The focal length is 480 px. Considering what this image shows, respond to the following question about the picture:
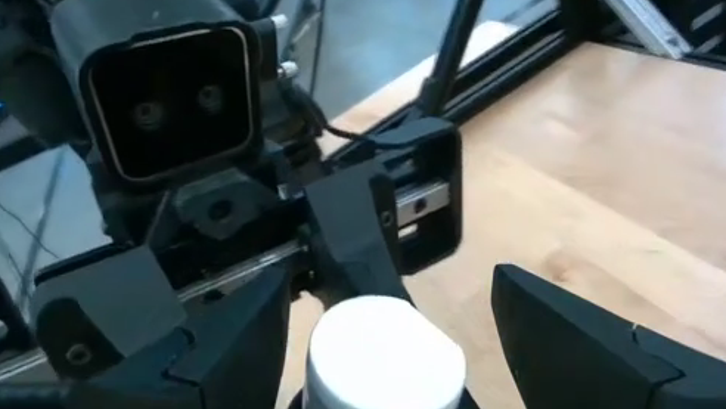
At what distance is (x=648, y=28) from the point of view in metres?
0.48

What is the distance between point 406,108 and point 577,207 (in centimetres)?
24.3

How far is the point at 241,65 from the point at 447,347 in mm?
99

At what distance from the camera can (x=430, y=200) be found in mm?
180

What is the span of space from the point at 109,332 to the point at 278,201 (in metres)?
0.06

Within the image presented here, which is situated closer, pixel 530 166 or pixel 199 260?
pixel 199 260

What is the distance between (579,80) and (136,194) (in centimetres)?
49.4

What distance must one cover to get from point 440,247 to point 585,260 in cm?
20.7

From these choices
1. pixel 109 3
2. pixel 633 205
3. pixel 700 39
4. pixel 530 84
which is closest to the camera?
pixel 109 3

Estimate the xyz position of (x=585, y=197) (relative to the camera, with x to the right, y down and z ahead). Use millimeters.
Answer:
(181, -6, 396)

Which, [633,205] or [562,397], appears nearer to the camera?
[562,397]

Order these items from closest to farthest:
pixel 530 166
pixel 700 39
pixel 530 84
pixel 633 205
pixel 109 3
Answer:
pixel 109 3 → pixel 633 205 → pixel 530 166 → pixel 530 84 → pixel 700 39

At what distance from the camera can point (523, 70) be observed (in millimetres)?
543

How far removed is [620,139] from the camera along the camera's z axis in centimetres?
42.8

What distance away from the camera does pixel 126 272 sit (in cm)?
11.1

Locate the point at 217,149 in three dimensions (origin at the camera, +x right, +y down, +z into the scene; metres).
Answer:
(-0.046, -0.017, 0.148)

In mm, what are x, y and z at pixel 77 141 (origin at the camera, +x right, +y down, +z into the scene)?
(-111, -25, 179)

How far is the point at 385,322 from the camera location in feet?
0.28

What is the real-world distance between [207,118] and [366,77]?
8.693 ft

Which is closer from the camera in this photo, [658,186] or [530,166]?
[658,186]

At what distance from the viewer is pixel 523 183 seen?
0.43m

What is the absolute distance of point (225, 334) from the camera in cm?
7.1

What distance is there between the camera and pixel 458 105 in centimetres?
53.7
